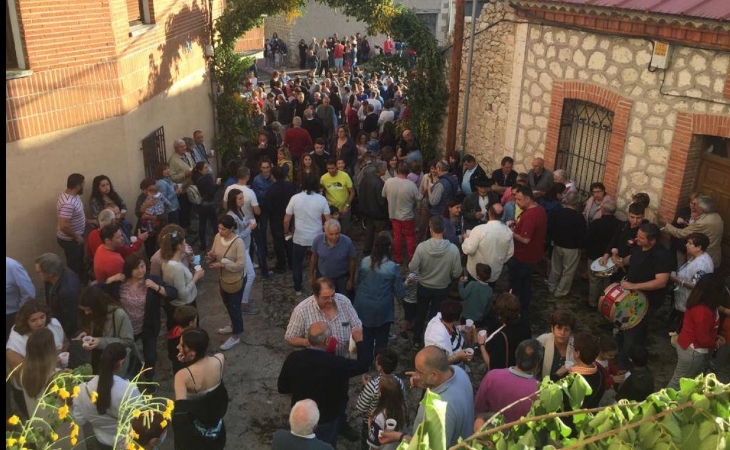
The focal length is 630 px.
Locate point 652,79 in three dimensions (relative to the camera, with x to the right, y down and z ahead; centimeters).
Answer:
(397, -201, 873)

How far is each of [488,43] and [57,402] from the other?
1022cm

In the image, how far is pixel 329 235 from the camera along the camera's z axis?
7320 millimetres

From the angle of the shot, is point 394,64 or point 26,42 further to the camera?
point 394,64

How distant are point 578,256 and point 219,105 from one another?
888 centimetres

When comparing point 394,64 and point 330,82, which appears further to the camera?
point 330,82

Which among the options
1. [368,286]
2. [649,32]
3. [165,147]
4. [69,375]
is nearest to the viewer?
[69,375]

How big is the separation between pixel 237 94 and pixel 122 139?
5.26m

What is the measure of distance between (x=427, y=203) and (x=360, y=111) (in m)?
5.95

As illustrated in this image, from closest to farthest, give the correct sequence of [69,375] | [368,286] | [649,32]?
1. [69,375]
2. [368,286]
3. [649,32]

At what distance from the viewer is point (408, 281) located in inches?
294

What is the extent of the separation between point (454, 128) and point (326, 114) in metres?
3.32

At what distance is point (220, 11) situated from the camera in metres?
14.6

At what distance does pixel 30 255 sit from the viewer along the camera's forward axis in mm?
8328

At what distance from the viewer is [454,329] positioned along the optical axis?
5914 mm

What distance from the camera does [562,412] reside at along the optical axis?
7.38 feet

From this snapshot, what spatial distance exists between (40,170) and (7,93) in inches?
45.0

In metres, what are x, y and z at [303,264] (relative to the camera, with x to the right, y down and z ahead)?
(-0.97, 0.63, 10.07)

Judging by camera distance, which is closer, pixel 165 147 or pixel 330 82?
pixel 165 147

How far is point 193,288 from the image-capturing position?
698 cm

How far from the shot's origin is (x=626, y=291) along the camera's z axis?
728 cm

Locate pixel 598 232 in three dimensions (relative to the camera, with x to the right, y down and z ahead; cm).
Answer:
(313, 10, 848)

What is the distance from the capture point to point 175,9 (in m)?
11.7
